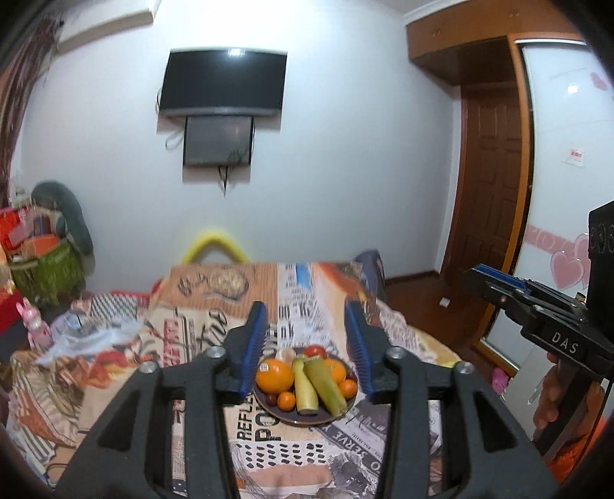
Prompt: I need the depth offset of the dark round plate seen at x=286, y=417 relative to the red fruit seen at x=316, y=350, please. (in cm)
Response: Roughly -13 cm.

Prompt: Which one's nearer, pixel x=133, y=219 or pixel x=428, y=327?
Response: Pixel x=133, y=219.

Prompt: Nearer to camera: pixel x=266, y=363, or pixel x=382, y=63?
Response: Pixel x=266, y=363.

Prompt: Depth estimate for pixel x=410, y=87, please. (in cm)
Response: Roughly 151 cm.

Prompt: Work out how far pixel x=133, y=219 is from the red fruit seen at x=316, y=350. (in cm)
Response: Roughly 135 cm.

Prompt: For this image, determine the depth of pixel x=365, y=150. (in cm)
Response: Roughly 156 cm.

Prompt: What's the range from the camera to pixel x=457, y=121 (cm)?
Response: Roughly 173 cm.

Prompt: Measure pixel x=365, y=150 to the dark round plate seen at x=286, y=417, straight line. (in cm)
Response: Roughly 165 cm.

